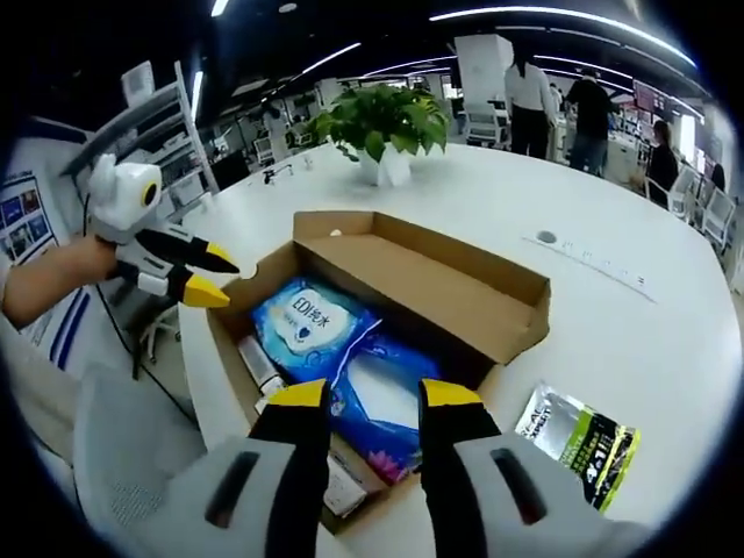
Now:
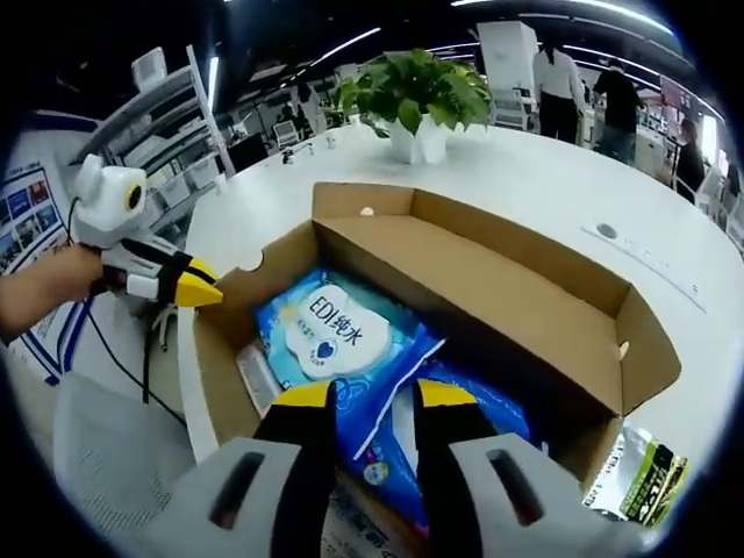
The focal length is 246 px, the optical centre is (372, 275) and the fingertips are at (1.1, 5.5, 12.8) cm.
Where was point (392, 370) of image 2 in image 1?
[348, 340]
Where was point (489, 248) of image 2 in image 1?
[432, 258]
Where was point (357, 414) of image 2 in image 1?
[325, 371]
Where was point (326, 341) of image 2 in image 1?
[305, 326]
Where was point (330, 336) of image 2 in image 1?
[308, 323]
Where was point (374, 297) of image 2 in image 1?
[339, 295]
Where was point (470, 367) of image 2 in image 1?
[400, 338]
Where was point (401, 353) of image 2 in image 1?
[354, 330]
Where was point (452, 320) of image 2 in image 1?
[389, 309]
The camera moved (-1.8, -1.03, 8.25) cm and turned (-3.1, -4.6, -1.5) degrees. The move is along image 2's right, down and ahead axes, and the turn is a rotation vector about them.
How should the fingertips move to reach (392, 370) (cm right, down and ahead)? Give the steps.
In image 1: (348, 340)
Lens distortion: small
Corrected for the turn = (348, 340) rotated by (3.1, 4.6, 1.5) degrees = (367, 325)
Disparity in y = 325 − 370 = -45 px
Pixels from centre = 325 − 275 = 50 px
Depth = (focal length × move down − pixels from centre × move ahead) ÷ disparity = (246 × (-1.03) − 50 × 8.25) ÷ (-45) = (-253.38 − 412.5) ÷ (-45) = -665.88 ÷ (-45) = 14.8 cm
Right of the camera ≈ 1.2 cm
Down from the camera ≈ 6.1 cm
From the fingertips = (right, down, depth) − fingertips = (1.2, 6.1, 14.8) − (1.1, 5.5, 12.8) = (0.1, 0.6, 2.0) cm
Between the fingers? no
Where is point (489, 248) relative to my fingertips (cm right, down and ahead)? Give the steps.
In image 1: (432, 258)
Lens distortion: too large to triangulate
Depth ≈ 25.1 cm
Right of the camera ≈ 13.1 cm
Down from the camera ≈ -3.0 cm
From the fingertips = (right, down, depth) − fingertips = (13.1, -3.0, 25.1) − (1.1, 5.5, 12.8) = (12.0, -8.5, 12.3) cm
Between the fingers? no
